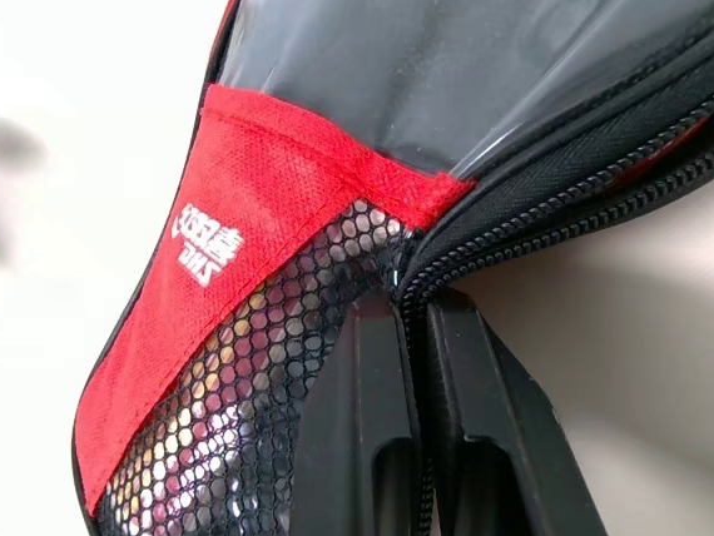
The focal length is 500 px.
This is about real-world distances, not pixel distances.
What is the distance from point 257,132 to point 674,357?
0.098 metres

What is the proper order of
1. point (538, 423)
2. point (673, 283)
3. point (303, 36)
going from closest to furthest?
point (538, 423)
point (673, 283)
point (303, 36)

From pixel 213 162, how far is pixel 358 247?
51mm

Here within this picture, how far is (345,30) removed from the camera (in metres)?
0.114

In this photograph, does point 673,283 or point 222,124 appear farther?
point 222,124

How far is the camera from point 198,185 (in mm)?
126

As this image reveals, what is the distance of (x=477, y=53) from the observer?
97 mm

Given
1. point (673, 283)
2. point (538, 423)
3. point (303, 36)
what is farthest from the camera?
point (303, 36)

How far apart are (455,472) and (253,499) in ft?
0.196

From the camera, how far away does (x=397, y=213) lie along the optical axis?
0.093 m

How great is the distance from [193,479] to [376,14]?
0.114 m

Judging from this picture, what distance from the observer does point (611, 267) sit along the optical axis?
93mm

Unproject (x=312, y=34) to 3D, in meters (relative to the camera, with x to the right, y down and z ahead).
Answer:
(-0.011, -0.057, 0.119)

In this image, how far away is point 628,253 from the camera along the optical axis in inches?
3.64

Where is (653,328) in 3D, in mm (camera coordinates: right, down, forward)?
(54, 11, 89)

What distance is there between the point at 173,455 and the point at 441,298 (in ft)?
0.257

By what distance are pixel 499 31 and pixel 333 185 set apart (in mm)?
45

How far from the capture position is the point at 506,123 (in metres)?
0.084

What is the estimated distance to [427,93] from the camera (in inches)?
3.95

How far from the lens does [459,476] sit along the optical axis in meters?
0.064

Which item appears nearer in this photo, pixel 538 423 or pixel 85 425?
pixel 538 423

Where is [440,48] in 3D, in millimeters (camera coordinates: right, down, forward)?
(17, -46, 101)

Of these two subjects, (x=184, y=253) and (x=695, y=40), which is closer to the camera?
(x=695, y=40)
